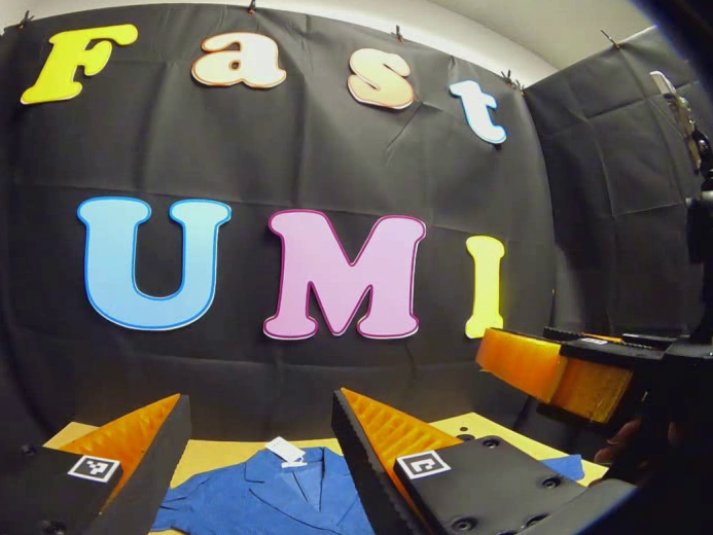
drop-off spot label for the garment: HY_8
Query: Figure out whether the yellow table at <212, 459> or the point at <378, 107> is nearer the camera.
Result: It's the yellow table at <212, 459>.
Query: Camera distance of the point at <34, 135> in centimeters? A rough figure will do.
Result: It's roughly 45cm from the lens.
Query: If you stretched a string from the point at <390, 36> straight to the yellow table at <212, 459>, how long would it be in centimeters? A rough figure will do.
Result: About 139cm.
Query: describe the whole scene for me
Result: a gripper with black and orange jaws is over a yellowish table with a blue collared garment on it. behind the table hangs a black sheet with big colourful letters spelling "fast umi". another black and orange gripper reaches in from the right.
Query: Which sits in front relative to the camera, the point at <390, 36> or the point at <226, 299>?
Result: Going with the point at <226, 299>.
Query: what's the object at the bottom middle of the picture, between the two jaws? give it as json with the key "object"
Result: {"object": "blue collared garment"}
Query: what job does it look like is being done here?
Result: handling or folding a garment
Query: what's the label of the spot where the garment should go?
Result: HY_8
